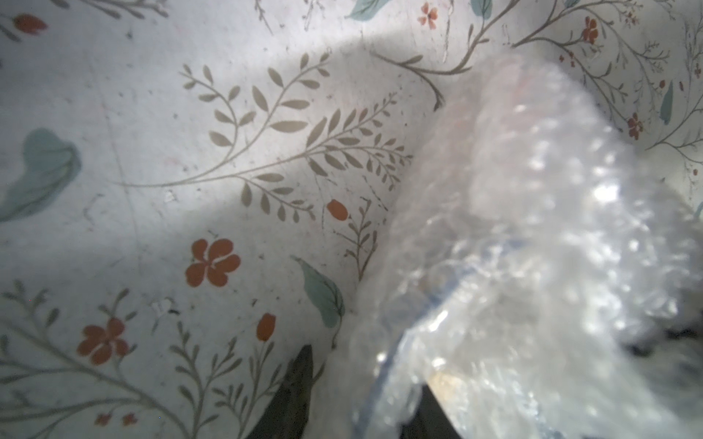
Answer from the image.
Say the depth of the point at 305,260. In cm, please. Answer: roughly 9.6 cm
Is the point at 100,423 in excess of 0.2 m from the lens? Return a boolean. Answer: false
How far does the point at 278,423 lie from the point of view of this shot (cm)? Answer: roughly 6.2 cm
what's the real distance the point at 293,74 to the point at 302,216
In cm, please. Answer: roughly 5.0 cm
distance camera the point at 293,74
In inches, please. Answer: roughly 3.6 in
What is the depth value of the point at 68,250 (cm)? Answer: roughly 7.2 cm
